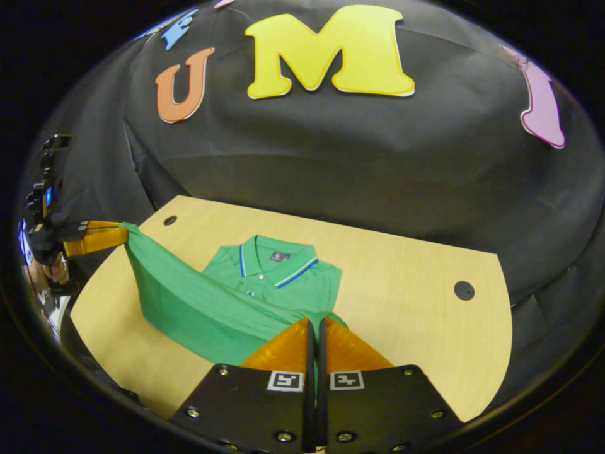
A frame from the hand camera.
**What's the depth to the spot at (330,191)? Roughly is fine. Tell me briefly.**
Looks like 461 mm.

**How far is the spot at (350,164) from the spot at (449,212)? Roughly is fine. Tell me briefly.**
~248 mm

**Please estimate how far the spot at (454,160) lies from the spot at (164,118). Roughly is fine. Answer in a sentence.**
The distance is about 846 mm.

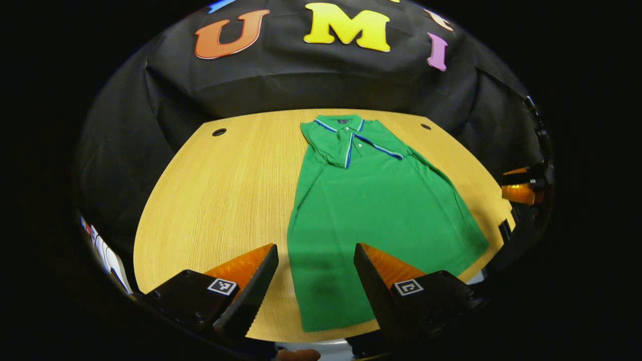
**What's the depth to the green shirt at (371,210)? Roughly is fine. Tell me briefly.**
Looks like 245 mm.

**How far is the wooden table at (215,200) from the blue-and-white trimmed collar at (346,131)? Roughly is fine. Tell me briefly.**
~384 mm

**Please estimate how far the spot at (326,158) lies from the green shirt at (371,210). Roughly is fine. Answer in a sentence.**
The distance is about 152 mm.

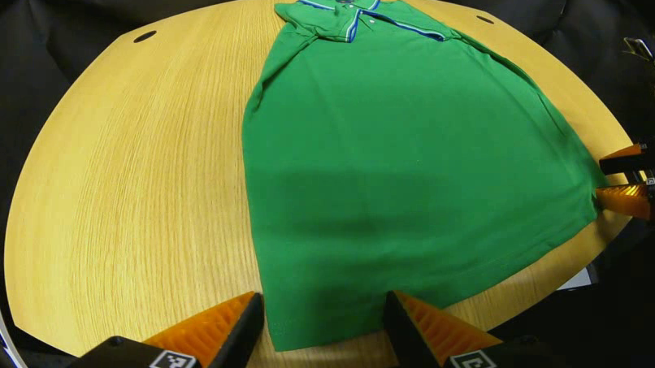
**What's the depth to the round wooden tabletop at (136,184)? Roughly is fine. Tell me briefly.**
Looks like 165 mm.

**How far is the green shirt at (405,168) from the round wooden tabletop at (136,184)? Roughly is fine. Tell me briefly.**
~203 mm

**Please estimate how far the spot at (141,87) lies from the spot at (194,153). Roughly is fine. Answer in a sentence.**
The distance is about 186 mm.

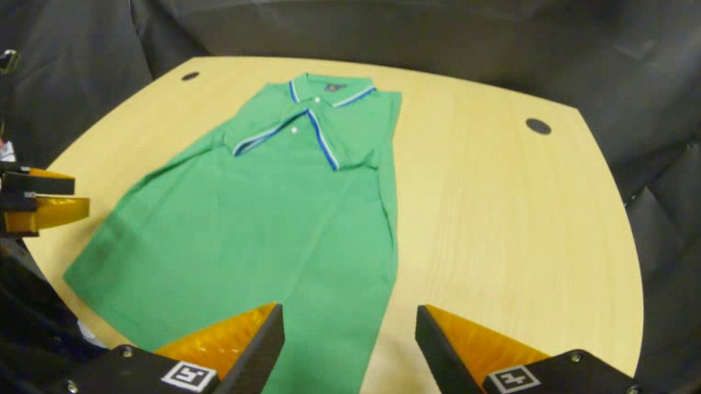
**What's the depth to the black cloth wall at (408,17)? Roughly is fine. Tell me briefly.**
Looks like 520 mm.

**How far is the black cloth wall at (408,17) from the spot at (569,93)? Roughly is fine. Tell me briefly.**
~419 mm

**Please estimate how far the spot at (302,368) lies from the spot at (224,264). Roughly is fine. Answer in a sentence.**
The distance is about 147 mm.

